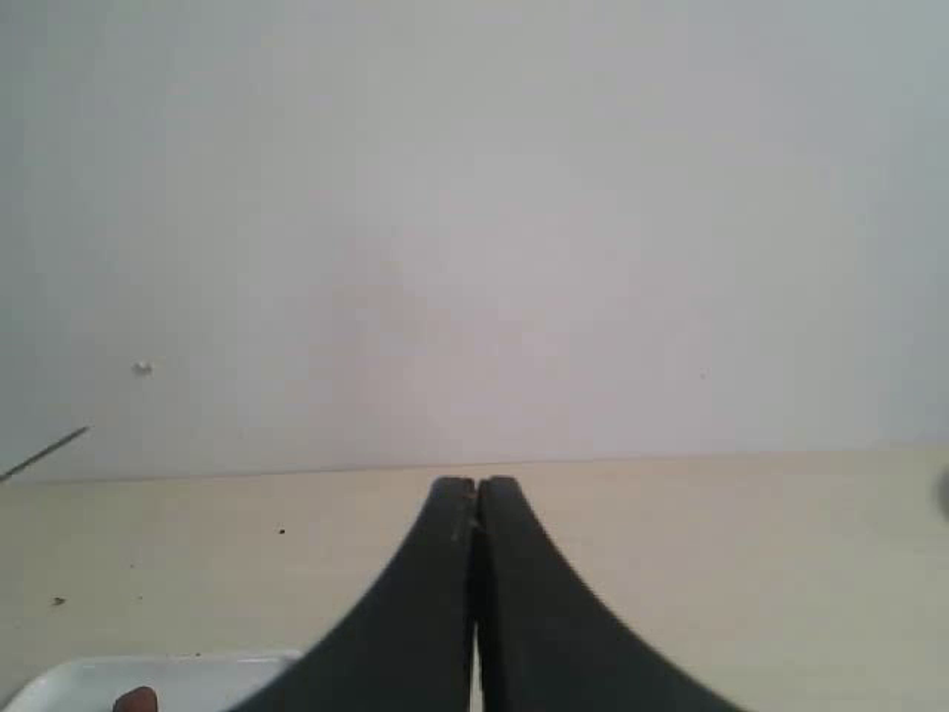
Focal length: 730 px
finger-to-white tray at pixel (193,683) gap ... 429 millimetres.
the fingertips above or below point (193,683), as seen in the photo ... Above.
